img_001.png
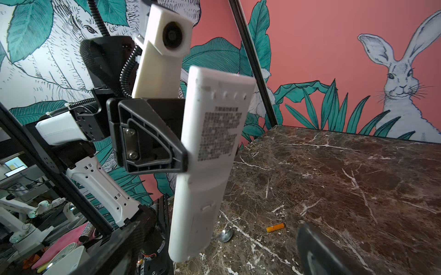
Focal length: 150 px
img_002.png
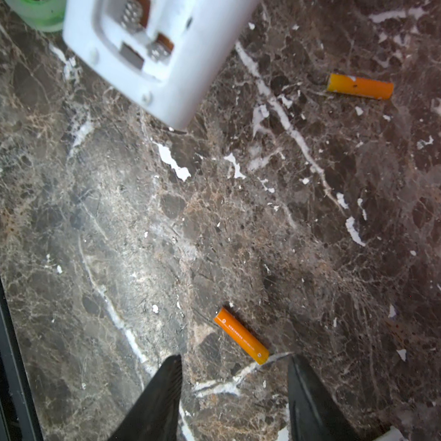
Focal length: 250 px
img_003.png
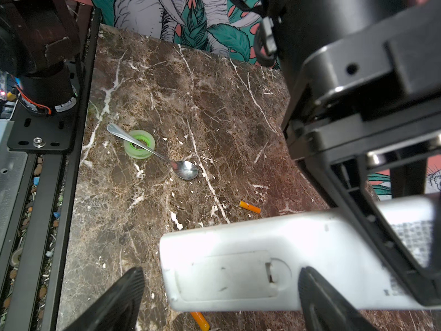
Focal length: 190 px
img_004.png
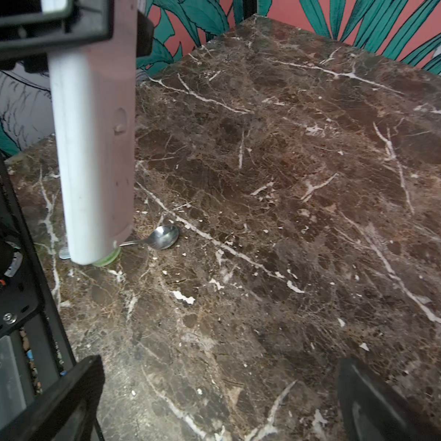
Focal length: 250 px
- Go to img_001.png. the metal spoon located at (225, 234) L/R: right
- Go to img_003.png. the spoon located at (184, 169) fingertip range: 24.6 centimetres
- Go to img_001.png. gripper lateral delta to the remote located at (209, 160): 0.6 centimetres to the left
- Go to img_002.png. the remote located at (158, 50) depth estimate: 7.9 centimetres
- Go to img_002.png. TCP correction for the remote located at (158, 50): 2.3 centimetres to the left and 10.0 centimetres up
